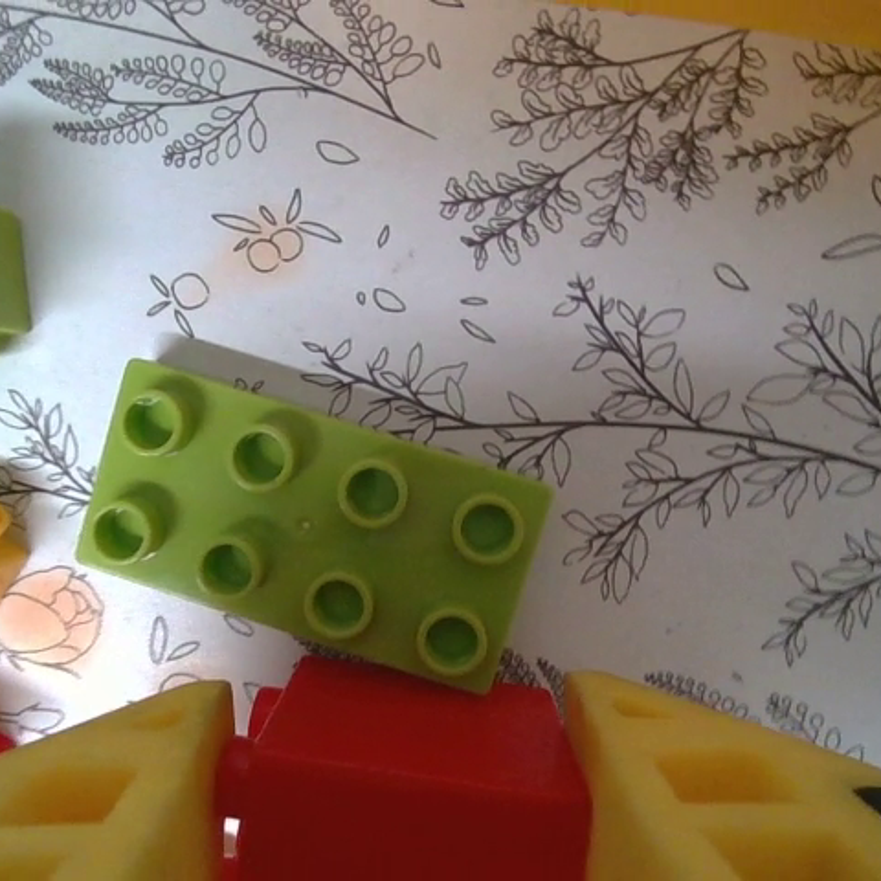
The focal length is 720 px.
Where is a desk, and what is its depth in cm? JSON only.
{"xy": [747, 276], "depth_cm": 10.4}
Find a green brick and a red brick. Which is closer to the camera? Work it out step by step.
Green brick: pixel (316, 524), depth ≈ 10.0 cm
Red brick: pixel (408, 808), depth ≈ 7.6 cm
Depths: 7.6 < 10.0
Closer: red brick
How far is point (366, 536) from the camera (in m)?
0.100
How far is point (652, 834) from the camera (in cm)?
6.3
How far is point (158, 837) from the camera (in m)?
0.066
